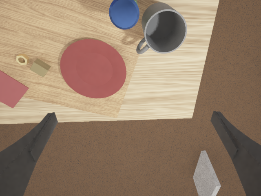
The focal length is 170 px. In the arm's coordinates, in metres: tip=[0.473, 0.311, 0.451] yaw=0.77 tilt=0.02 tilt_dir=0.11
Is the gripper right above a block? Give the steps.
Block: pixel (40, 67)
Where the gripper would land: (131, 15)
Error right in the picture ≈ -0.245 m
Error up in the picture ≈ -0.123 m
Picture right, in the arm's axes = (cos(yaw), sin(yaw)) = (cos(0.77), sin(0.77)) = (0.718, 0.696)
Picture up, in the arm's axes = (-sin(yaw), cos(yaw)) = (-0.696, 0.718)
Move = error right · picture right + error up · picture up = -0.245 · (0.718, 0.696) + (-0.123) · (-0.696, 0.718) = (-0.090, -0.259) m
Goal = tip + move = (0.473, 0.311) + (-0.090, -0.259) = (0.383, 0.052) m
Length of the move = √((-0.090)² + (-0.259)²) = 0.274 m
Lined up (within 0.02 m)? 0.274 ≥ 0.02, so no
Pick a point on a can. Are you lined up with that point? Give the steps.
Can: pixel (124, 13)
Where the gripper would land: (131, 15)
Error right in the picture ≈ -0.012 m
Error up in the picture ≈ 0.025 m
Picture right, in the arm's axes = (cos(yaw), sin(yaw)) = (cos(0.77), sin(0.77)) = (0.718, 0.696)
Picture up, in the arm's axes = (-sin(yaw), cos(yaw)) = (-0.696, 0.718)
Move = error right · picture right + error up · picture up = -0.012 · (0.718, 0.696) + 0.025 · (-0.696, 0.718) = (-0.026, 0.010) m
Goal = tip + move = (0.473, 0.311) + (-0.026, 0.010) = (0.447, 0.321) m
Length of the move = √((-0.026)² + 0.010²) = 0.028 m
Lined up (within 0.02 m)? 0.028 ≥ 0.02, so no
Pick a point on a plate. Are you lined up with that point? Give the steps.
Plate: pixel (93, 68)
Where the gripper would land: (131, 15)
Error right in the picture ≈ -0.111 m
Error up in the picture ≈ -0.139 m
Picture right, in the arm's axes = (cos(yaw), sin(yaw)) = (cos(0.77), sin(0.77)) = (0.718, 0.696)
Picture up, in the arm's axes = (-sin(yaw), cos(yaw)) = (-0.696, 0.718)
Move = error right · picture right + error up · picture up = -0.111 · (0.718, 0.696) + (-0.139) · (-0.696, 0.718) = (0.017, -0.177) m
Goal = tip + move = (0.473, 0.311) + (0.017, -0.177) = (0.490, 0.134) m
Length of the move = √(0.017² + (-0.177)²) = 0.178 m
Lined up (within 0.02 m)? 0.178 ≥ 0.02, so no
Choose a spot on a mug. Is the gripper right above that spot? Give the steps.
Mug: pixel (162, 29)
Where the gripper would land: (131, 15)
Error right in the picture ≈ 0.078 m
Error up in the picture ≈ -0.031 m
Picture right, in the arm's axes = (cos(yaw), sin(yaw)) = (cos(0.77), sin(0.77)) = (0.718, 0.696)
Picture up, in the arm's axes = (-sin(yaw), cos(yaw)) = (-0.696, 0.718)
Move = error right · picture right + error up · picture up = 0.078 · (0.718, 0.696) + (-0.031) · (-0.696, 0.718) = (0.078, 0.032) m
Goal = tip + move = (0.473, 0.311) + (0.078, 0.032) = (0.551, 0.343) m
Length of the move = √(0.078² + 0.032²) = 0.084 m
Lined up (within 0.02 m)? 0.084 ≥ 0.02, so no
